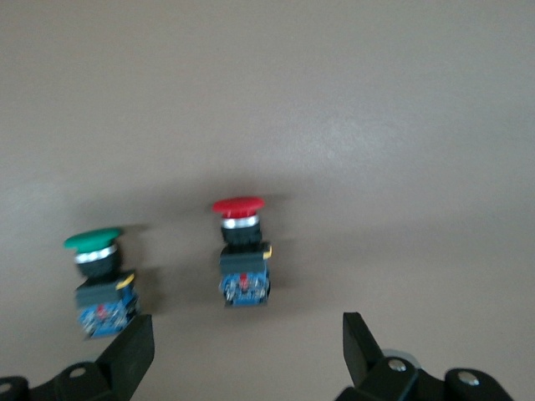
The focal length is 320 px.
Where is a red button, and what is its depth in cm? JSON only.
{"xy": [235, 208], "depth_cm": 24.1}
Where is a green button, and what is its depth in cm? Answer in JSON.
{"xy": [95, 240], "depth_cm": 24.7}
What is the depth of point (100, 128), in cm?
26.7
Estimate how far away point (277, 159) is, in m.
0.264
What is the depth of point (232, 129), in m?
0.263
